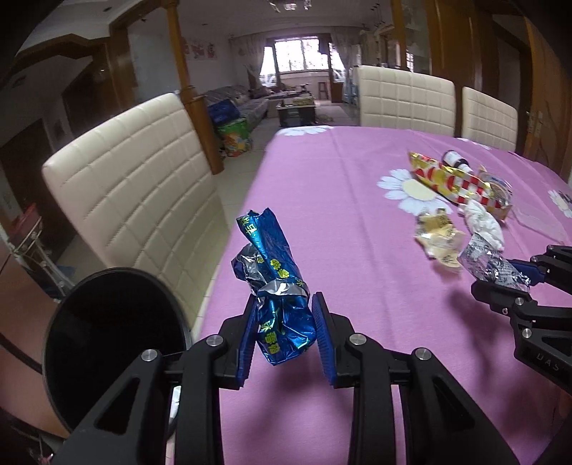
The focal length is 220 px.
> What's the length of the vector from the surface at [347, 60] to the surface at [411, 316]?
234.1 inches
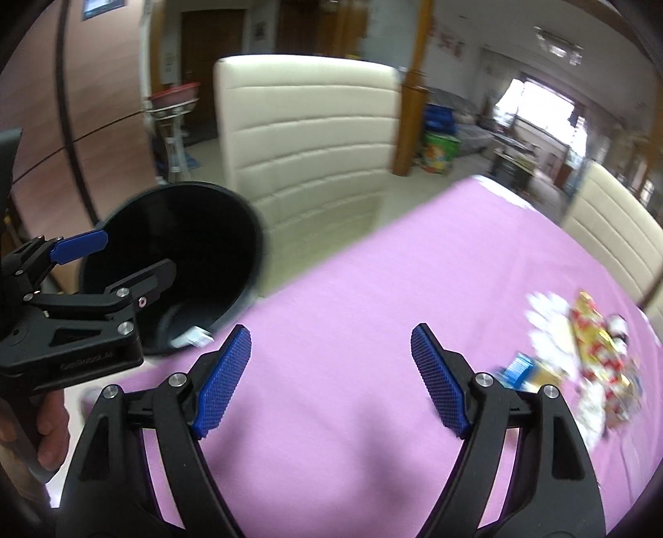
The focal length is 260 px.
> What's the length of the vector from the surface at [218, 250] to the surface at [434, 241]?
11.6 inches
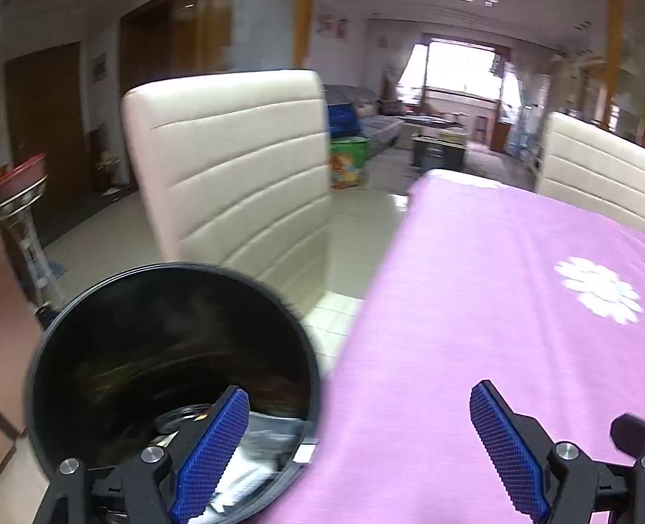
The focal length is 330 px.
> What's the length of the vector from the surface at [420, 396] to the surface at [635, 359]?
9.2 inches
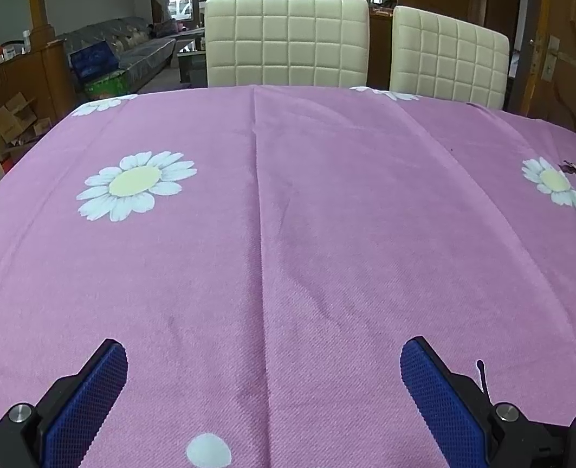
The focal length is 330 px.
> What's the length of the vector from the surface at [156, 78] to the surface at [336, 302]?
161.7 inches
